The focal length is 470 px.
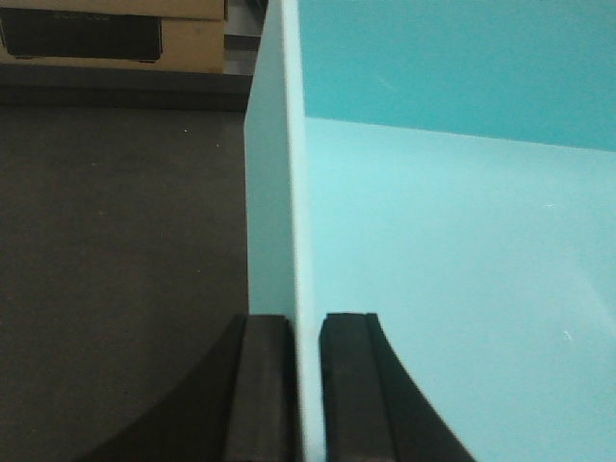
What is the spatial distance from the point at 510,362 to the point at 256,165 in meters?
0.149

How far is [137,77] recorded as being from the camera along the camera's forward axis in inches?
32.91

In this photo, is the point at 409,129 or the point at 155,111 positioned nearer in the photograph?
the point at 409,129

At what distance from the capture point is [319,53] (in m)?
0.222

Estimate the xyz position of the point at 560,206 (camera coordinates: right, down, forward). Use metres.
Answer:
(0.144, -0.002, 0.261)

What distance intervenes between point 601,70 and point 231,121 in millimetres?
730

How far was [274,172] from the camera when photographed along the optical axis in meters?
0.148

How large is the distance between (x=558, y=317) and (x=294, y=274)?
0.619 feet

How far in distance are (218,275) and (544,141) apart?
43.5 cm

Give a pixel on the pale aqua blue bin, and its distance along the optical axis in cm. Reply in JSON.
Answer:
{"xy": [462, 289], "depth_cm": 22.9}

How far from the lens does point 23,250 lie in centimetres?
60.1

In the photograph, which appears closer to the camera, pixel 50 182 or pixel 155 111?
pixel 50 182

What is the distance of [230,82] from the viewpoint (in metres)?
0.878

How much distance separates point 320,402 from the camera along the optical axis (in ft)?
0.277

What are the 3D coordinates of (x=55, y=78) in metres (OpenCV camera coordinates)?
(-0.401, -0.220, 0.798)

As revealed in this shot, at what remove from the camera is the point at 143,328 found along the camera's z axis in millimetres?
539

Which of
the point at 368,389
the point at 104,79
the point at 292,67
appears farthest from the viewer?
the point at 104,79

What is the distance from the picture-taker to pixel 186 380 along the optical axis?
3.36 inches
